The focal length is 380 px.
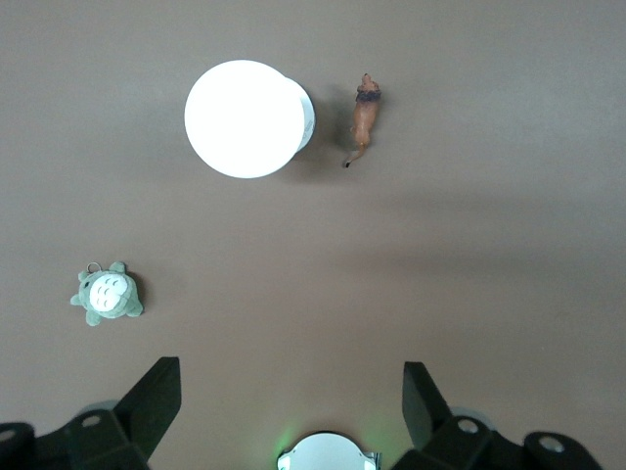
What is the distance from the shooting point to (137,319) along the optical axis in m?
0.676

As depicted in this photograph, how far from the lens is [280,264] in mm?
641

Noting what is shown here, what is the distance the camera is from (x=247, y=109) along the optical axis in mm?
366

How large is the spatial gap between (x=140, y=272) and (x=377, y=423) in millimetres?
512

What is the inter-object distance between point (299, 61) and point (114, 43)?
0.914ft

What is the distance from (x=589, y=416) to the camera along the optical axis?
0.693m

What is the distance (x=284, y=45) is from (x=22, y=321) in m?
0.664

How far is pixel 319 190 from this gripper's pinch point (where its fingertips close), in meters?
0.467

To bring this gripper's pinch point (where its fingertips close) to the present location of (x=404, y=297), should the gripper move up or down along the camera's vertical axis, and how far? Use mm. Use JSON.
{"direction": "down", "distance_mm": 37}

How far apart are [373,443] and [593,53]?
74.4 cm

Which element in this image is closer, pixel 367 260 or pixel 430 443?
pixel 430 443

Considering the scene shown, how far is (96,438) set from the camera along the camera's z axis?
0.324ft

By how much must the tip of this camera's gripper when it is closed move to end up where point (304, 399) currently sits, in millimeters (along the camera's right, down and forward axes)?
(-11, 237, 539)

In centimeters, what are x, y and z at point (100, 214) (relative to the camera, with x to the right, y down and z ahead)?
(-36.0, -4.1, 62.9)

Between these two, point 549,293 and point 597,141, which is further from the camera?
point 549,293

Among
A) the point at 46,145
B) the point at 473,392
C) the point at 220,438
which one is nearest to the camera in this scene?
the point at 46,145

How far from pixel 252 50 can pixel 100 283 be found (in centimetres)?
43.5

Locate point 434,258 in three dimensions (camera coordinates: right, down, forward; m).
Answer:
(0.197, 0.031, 0.629)

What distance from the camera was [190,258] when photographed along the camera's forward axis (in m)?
0.644

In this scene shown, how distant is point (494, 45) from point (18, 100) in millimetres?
730

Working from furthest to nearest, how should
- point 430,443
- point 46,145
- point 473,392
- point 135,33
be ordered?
point 473,392, point 46,145, point 135,33, point 430,443

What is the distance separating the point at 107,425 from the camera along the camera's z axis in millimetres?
105

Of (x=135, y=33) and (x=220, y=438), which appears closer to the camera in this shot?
(x=135, y=33)

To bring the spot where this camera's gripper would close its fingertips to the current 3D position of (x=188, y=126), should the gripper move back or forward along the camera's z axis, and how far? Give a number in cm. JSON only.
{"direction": "forward", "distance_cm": 19.8}

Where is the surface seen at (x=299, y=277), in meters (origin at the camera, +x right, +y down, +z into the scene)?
(-0.028, 0.065, 0.645)

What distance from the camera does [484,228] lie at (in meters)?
0.614

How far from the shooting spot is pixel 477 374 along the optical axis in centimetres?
67.9
